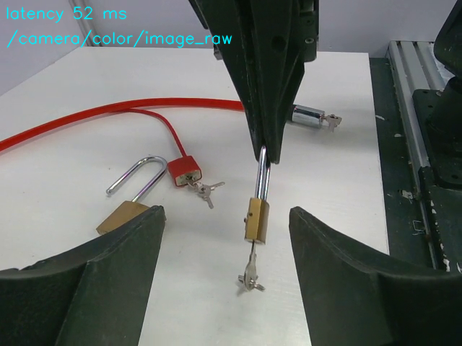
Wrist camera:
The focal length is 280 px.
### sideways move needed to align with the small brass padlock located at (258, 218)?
Right 1.9 centimeters.

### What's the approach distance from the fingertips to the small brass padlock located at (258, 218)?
0.8 centimeters.

